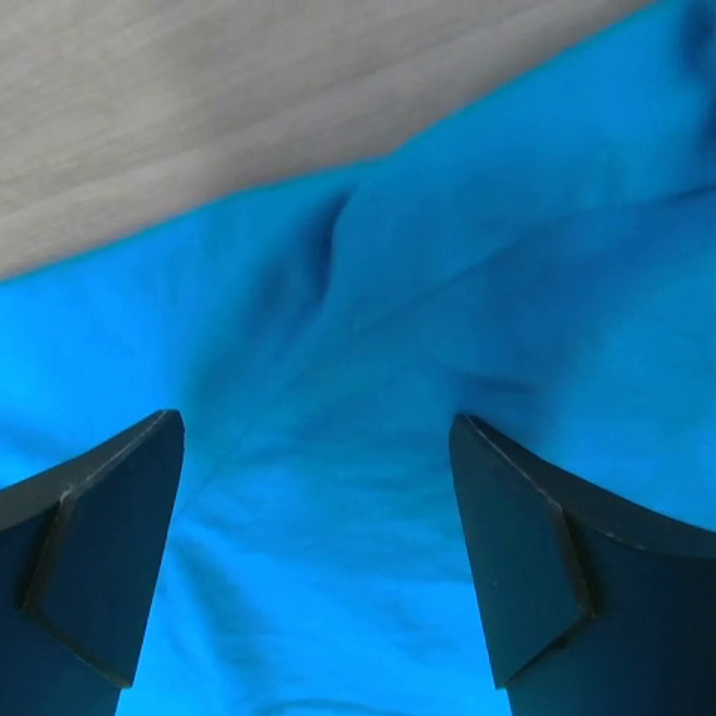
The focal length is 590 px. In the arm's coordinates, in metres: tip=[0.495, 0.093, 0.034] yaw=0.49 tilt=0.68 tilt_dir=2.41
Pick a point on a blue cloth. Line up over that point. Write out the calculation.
Blue cloth: at (566, 267)
Spot straight below the gripper: (325, 414)
Error right in the picture: about 0.057 m
Error up in the picture: about 0.042 m
Picture right, in the arm's axes = (cos(yaw), sin(yaw)) = (cos(0.49), sin(0.49)) = (0.882, 0.471)
Picture up, in the arm's axes = (-sin(yaw), cos(yaw)) = (-0.471, 0.882)
Move = error right * picture right + error up * picture up = 0.057 * (0.882, 0.471) + 0.042 * (-0.471, 0.882) = (0.030, 0.064) m
New position = tip + move = (0.495, 0.093) + (0.030, 0.064) = (0.525, 0.157) m
Length of the move = sqrt(0.030^2 + 0.064^2) = 0.071 m
Lined up already (within 0.02 m)? 0.071 >= 0.02, so no
